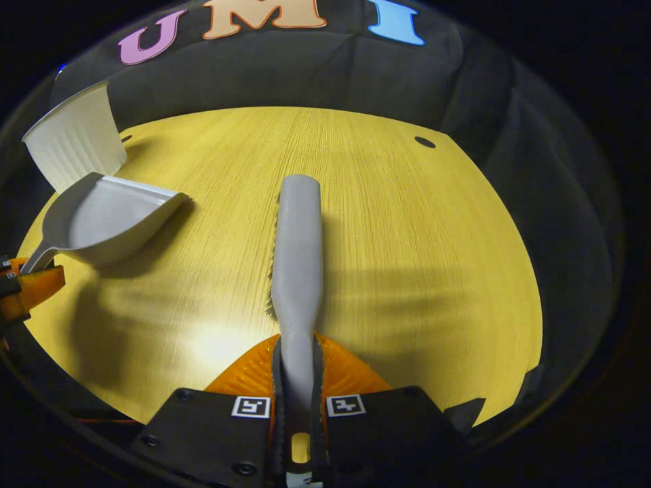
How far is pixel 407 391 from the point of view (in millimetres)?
64

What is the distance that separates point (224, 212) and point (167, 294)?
3.60 inches

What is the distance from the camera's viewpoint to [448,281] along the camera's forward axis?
0.17 meters

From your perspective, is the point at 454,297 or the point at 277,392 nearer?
the point at 277,392

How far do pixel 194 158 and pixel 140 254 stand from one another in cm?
15.6

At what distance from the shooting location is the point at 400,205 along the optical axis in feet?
0.69

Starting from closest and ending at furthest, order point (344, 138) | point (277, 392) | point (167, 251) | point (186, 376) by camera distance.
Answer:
point (277, 392) → point (186, 376) → point (167, 251) → point (344, 138)

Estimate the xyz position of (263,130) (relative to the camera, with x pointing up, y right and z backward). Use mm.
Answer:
(192, -82, -282)

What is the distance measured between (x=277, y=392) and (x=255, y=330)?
63mm

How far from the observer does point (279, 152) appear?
0.24 m

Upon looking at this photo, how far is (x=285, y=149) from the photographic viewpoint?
0.25m

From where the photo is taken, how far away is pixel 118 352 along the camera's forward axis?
90 millimetres

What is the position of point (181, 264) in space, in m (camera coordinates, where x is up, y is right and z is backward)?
(-0.016, -0.108, -0.143)

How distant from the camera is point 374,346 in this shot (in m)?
0.13

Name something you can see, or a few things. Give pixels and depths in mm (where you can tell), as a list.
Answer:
- table [405, 270]: 166 mm
- bin [72, 141]
- grey broom [296, 251]
- dustpan [110, 217]

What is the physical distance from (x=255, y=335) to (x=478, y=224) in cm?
26.6

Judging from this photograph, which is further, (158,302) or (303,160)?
(303,160)

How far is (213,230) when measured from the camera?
0.542ft
